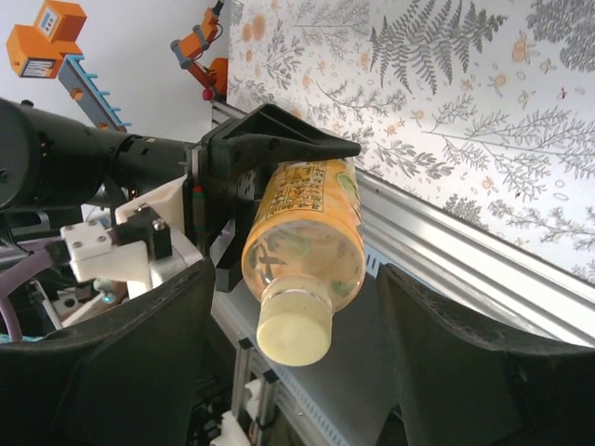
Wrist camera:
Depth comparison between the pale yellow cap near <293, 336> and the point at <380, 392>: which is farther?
the point at <380, 392>

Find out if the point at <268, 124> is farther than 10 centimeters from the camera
yes

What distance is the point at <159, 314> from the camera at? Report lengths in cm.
9.0 centimeters

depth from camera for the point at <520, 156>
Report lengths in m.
0.332 meters

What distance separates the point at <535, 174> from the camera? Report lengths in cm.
32.4 centimeters

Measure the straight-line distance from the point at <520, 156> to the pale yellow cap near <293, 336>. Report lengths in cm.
29.9 centimeters

